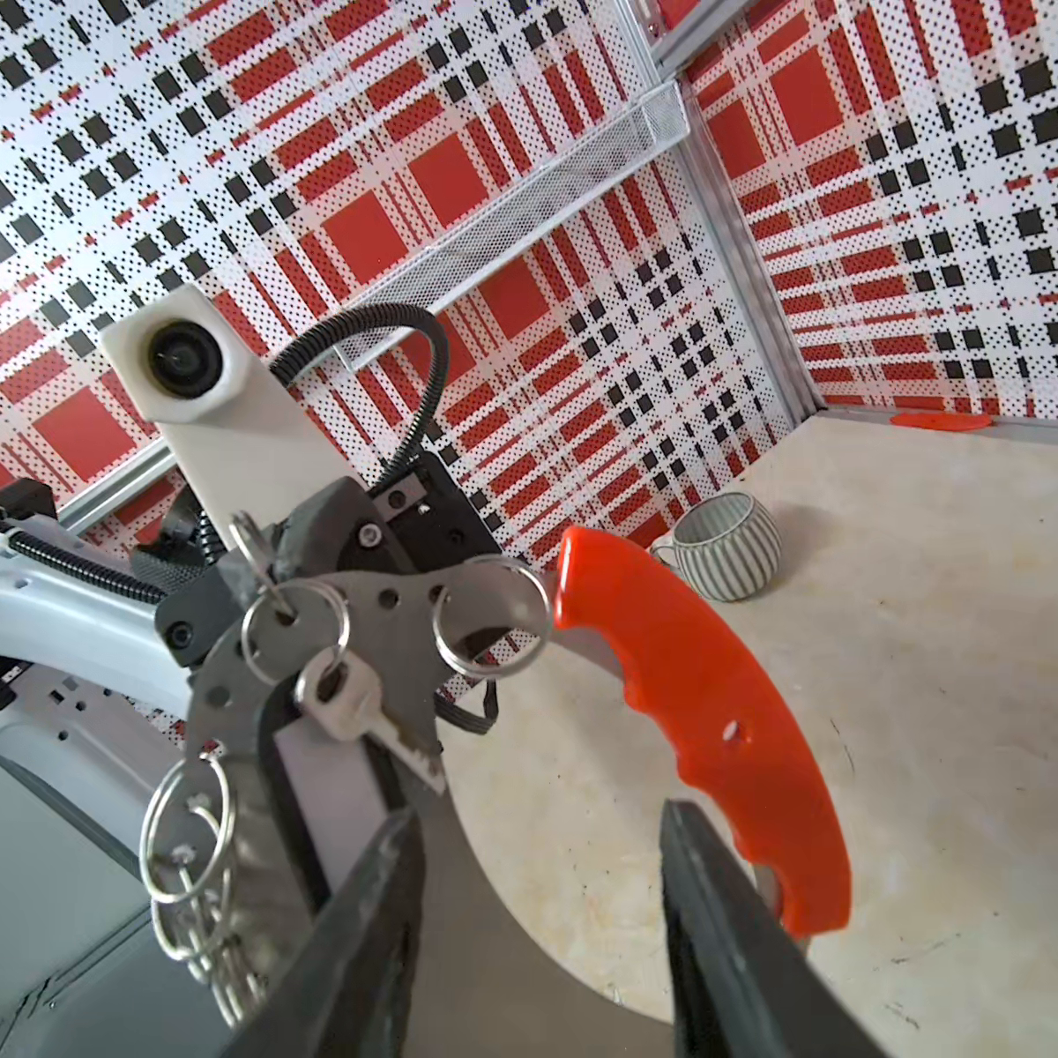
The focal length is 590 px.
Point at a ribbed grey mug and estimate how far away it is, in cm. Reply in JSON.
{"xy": [726, 541], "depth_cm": 55.7}
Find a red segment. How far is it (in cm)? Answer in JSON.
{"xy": [79, 428], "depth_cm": 63.4}
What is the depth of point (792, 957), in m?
0.064
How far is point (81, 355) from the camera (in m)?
0.622
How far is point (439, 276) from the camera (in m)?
0.666
